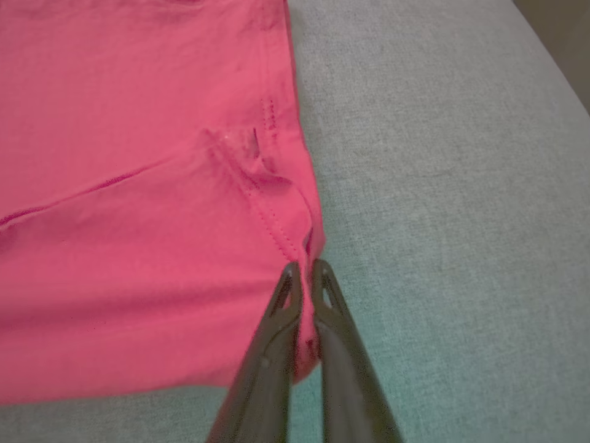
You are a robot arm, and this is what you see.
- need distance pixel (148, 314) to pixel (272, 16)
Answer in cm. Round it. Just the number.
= 18
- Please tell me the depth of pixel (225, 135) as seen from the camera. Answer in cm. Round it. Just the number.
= 15
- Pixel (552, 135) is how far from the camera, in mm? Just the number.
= 191
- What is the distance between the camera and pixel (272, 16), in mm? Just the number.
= 195
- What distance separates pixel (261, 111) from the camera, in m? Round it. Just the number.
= 0.16
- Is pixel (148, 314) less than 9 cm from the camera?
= no
